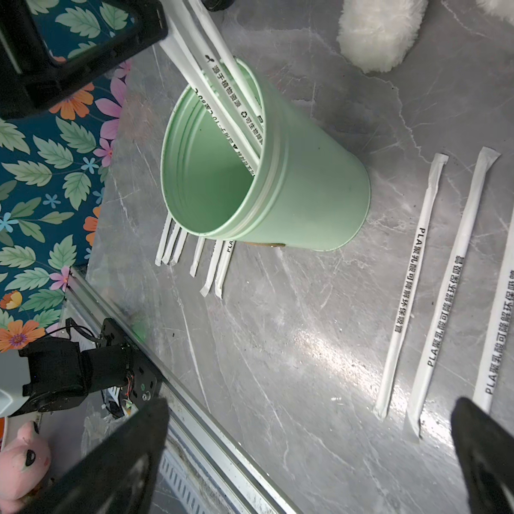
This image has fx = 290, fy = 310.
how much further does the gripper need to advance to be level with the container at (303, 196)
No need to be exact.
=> 13 centimeters.
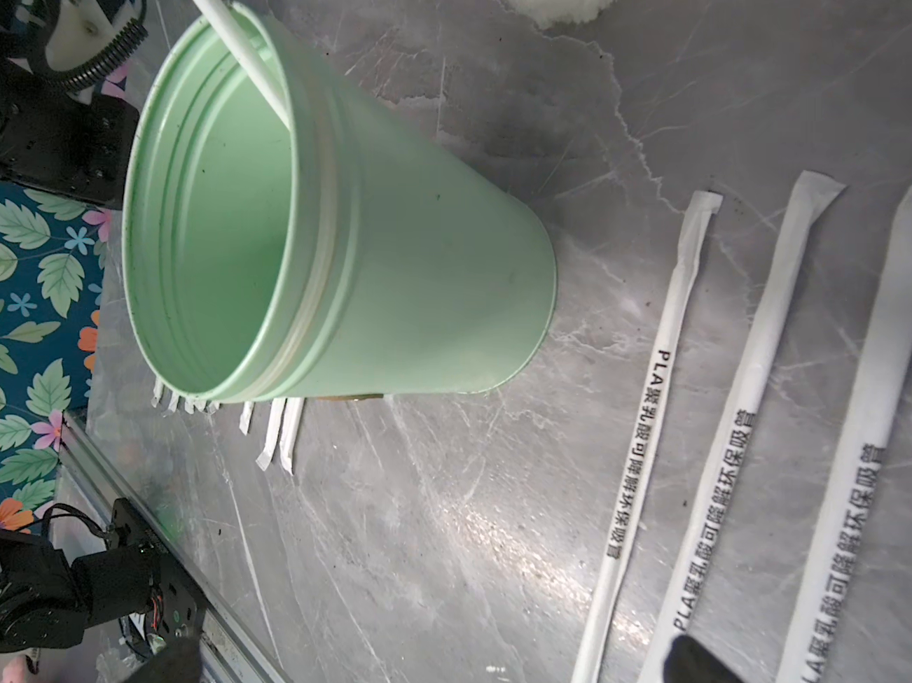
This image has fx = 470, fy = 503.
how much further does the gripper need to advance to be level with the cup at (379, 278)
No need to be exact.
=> 8 centimeters.
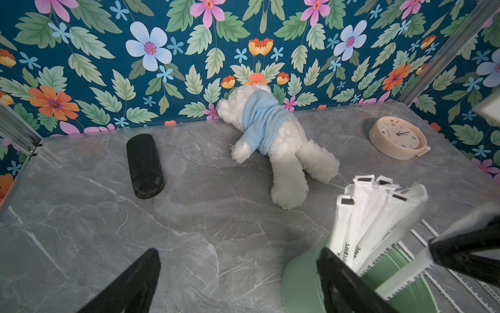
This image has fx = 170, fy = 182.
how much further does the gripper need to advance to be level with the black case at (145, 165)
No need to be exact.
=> 26 centimeters.
